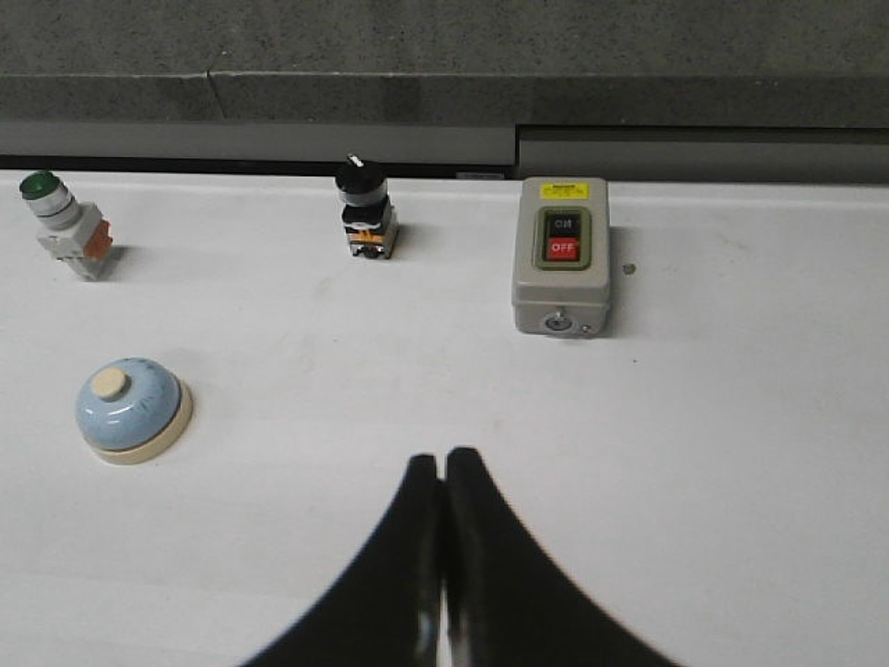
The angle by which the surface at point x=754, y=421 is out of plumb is 90 deg.
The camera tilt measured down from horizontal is 52 deg.
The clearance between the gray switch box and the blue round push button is 20.5 centimetres.
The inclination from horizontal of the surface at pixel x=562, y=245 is 3 deg.
